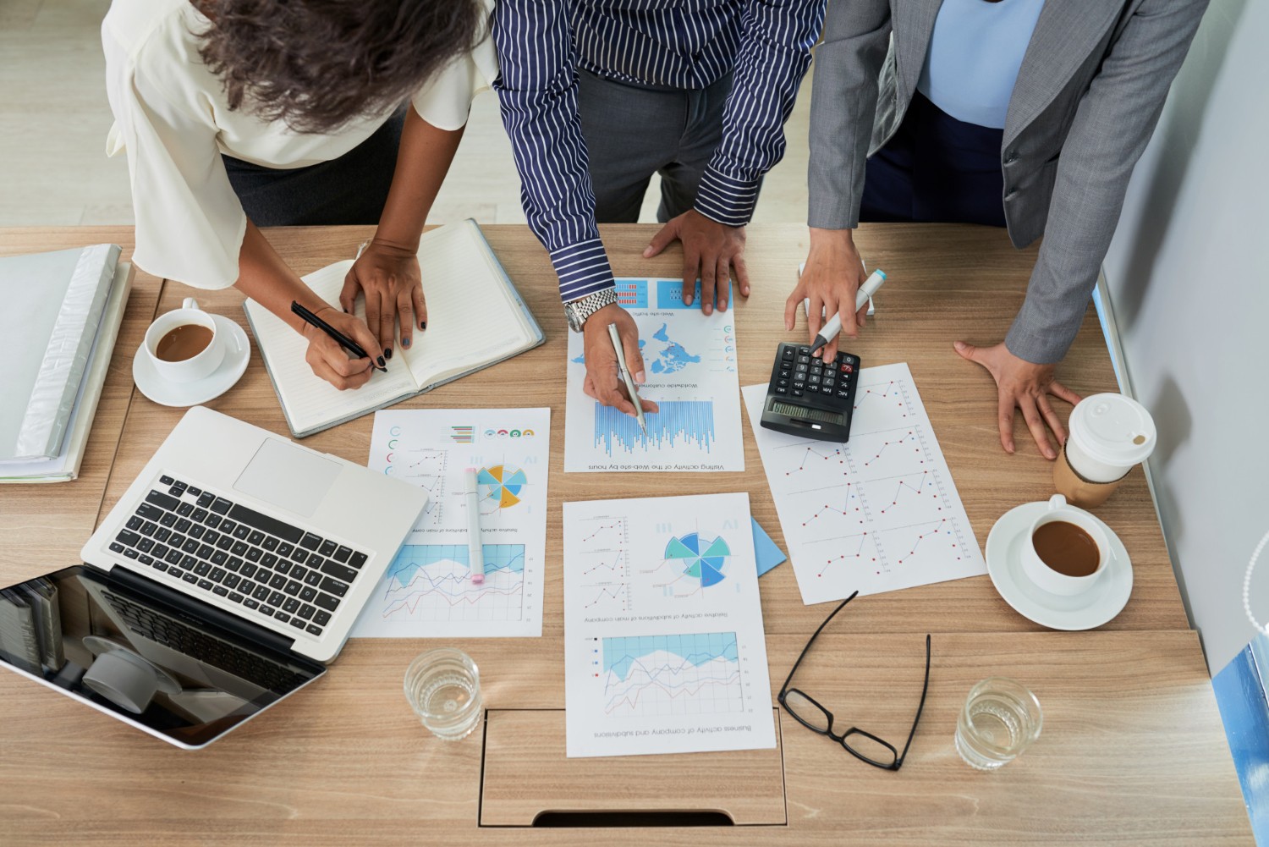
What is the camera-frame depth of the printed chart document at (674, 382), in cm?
118.5
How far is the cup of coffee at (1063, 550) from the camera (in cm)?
101.7
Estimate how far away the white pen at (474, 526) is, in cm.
106.0
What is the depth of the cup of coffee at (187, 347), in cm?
119.8
